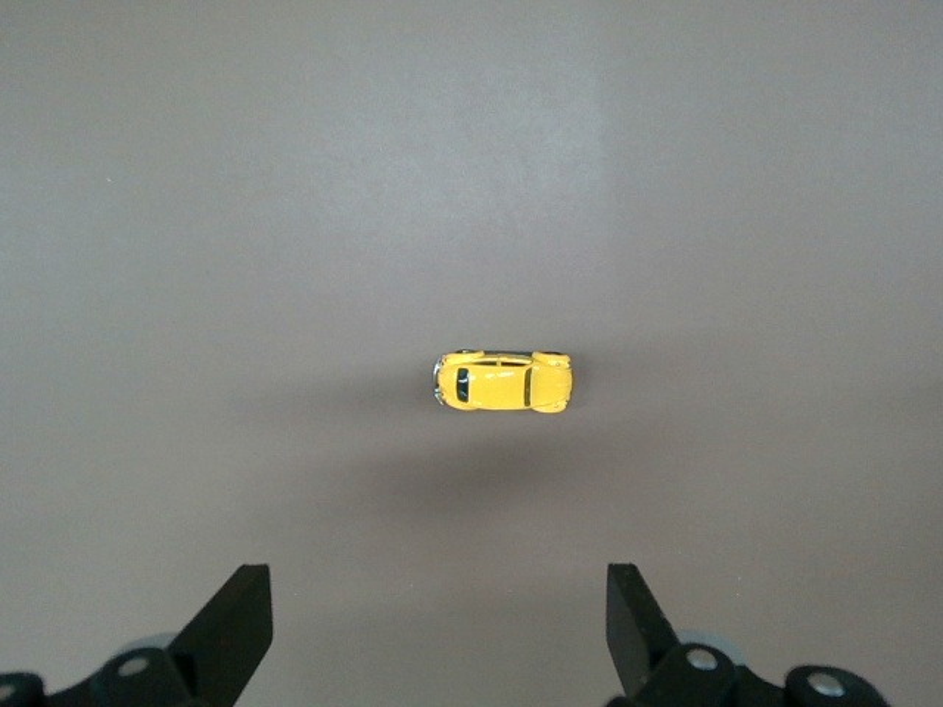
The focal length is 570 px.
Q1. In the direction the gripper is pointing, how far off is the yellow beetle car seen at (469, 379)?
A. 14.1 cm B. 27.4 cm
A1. B

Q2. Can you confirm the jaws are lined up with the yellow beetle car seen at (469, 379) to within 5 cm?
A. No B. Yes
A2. B

